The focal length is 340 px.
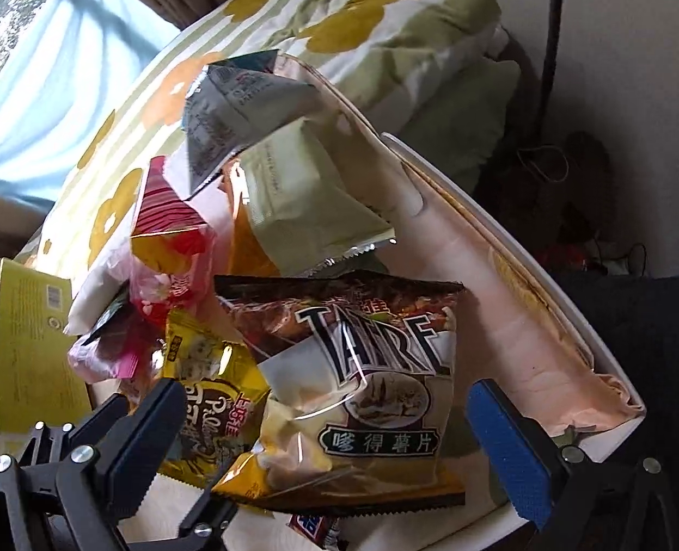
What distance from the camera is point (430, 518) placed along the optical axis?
0.440 ft

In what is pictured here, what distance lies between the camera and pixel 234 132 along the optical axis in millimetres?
195

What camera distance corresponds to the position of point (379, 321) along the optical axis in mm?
131

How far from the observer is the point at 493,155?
548 millimetres

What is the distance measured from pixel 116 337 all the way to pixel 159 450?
19.1 cm

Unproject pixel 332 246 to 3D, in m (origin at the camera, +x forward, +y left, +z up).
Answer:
(0.171, 0.003, 0.015)

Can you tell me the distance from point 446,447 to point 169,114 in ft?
2.839

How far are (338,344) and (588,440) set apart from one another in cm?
13.2

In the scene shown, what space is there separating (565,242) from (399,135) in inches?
17.58

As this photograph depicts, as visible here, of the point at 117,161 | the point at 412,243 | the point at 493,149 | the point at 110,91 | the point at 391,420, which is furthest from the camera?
the point at 110,91

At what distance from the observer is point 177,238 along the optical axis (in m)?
0.181

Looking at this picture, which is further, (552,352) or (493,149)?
(493,149)

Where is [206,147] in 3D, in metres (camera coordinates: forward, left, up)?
(0.200, 0.088, 0.087)

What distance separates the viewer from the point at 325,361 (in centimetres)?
11.6

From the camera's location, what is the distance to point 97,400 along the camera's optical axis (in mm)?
270

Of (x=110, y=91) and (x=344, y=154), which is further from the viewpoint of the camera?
(x=110, y=91)

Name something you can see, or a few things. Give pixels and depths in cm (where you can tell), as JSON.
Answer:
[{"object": "pale green bag", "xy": [313, 198], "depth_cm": 16.2}, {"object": "small red-and-blue bar", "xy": [319, 528], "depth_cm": 14.1}, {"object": "gold packet", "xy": [210, 406], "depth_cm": 15.4}, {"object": "flowered cushion", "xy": [324, 13]}]

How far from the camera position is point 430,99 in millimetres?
423
